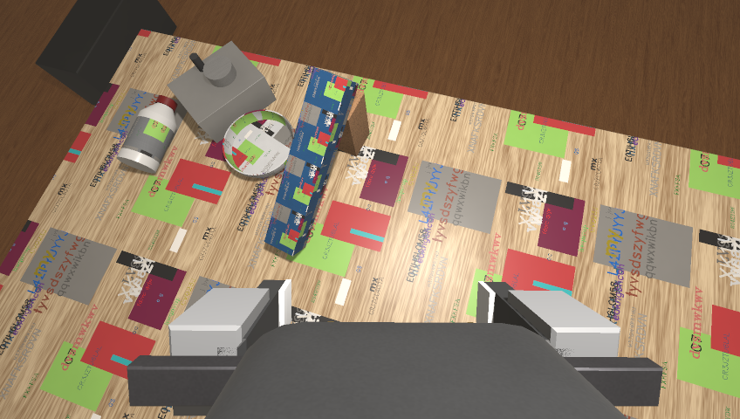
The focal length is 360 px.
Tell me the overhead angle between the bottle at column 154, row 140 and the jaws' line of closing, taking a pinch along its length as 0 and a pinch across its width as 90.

75°

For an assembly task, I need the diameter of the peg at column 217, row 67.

4.4 centimetres

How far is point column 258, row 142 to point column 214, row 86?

10.4 centimetres

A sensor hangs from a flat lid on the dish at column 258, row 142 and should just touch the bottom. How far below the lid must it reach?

2.0 centimetres

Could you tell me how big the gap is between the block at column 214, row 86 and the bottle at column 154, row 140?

0.8 centimetres

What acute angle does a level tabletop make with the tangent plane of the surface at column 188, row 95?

0°

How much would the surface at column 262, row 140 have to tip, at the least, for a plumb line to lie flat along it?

90°

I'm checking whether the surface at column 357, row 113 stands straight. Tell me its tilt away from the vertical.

1°

